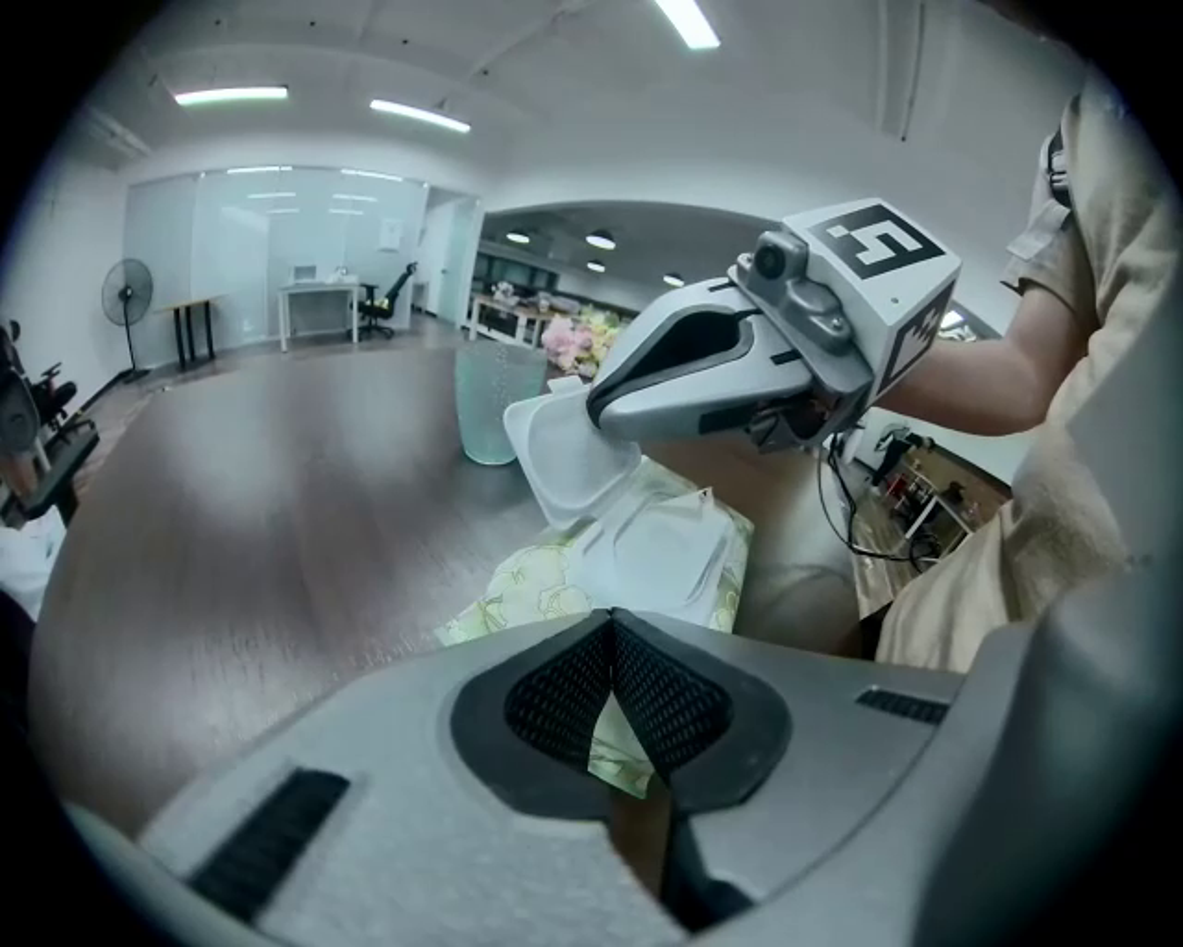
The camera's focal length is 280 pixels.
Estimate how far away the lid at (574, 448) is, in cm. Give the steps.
Actual size: about 6.3 cm
Edges: (549, 397), (605, 509)
Size in the image = sqrt((605 - 549)^2 + (509 - 397)^2) = 125 px
Depth = focal length * actual size / size in the image = 280 * 6.3 / 125 = 14.1 cm
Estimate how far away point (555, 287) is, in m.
4.303
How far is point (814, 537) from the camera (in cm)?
31.3
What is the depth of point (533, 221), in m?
3.763
